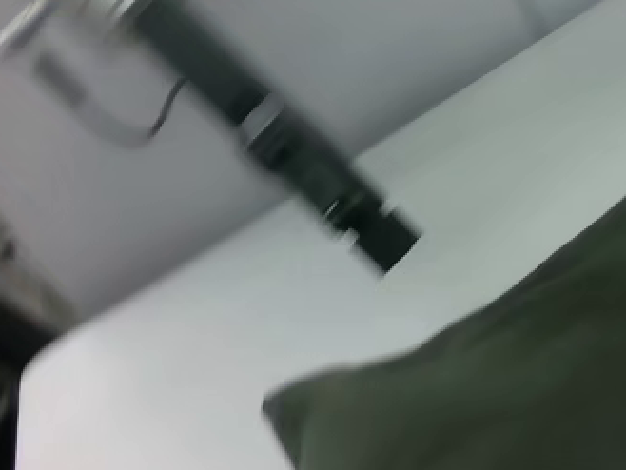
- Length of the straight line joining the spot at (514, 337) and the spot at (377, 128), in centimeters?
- Roughly 37.7 centimeters in a straight line.
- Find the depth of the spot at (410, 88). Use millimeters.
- Depth: 832 millimeters.
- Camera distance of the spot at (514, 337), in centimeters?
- Roughly 48.2 centimeters from the viewpoint.
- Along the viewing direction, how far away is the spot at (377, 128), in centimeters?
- It's 83.7 centimeters away.
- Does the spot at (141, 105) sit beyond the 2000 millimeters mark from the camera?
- No.
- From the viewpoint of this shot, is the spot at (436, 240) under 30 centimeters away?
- No.
